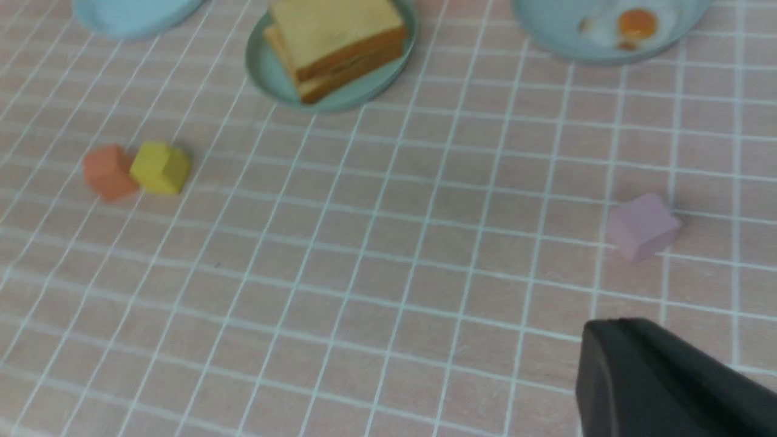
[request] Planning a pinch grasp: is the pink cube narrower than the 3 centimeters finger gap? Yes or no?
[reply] No.
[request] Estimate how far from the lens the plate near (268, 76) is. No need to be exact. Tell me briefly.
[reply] I'd say 60 centimeters.
